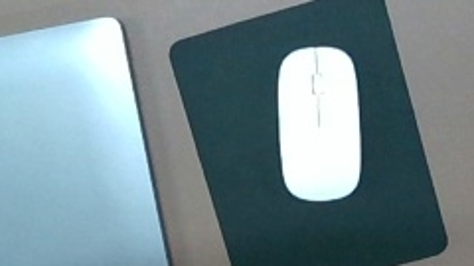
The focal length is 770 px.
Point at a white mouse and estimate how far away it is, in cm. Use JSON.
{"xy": [318, 95], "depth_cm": 56.2}
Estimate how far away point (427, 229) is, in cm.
57.3
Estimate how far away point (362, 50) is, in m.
0.558
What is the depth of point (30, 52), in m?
0.562
